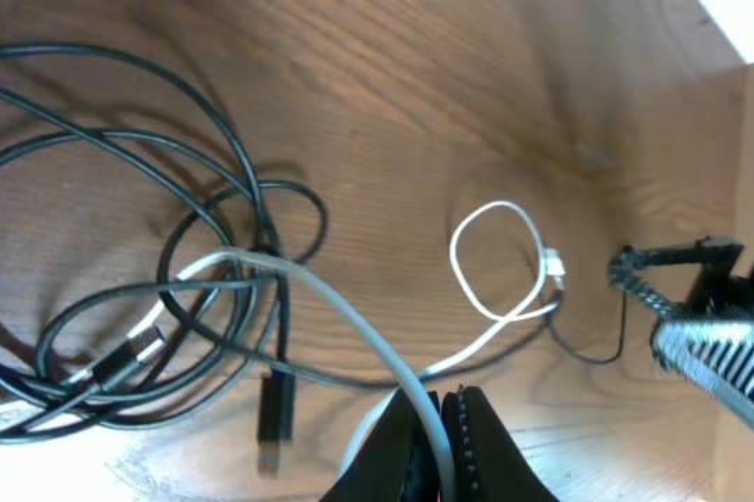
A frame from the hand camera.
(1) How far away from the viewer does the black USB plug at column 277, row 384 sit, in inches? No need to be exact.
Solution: Roughly 11in.
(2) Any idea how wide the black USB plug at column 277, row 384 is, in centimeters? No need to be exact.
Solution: Around 2cm across.
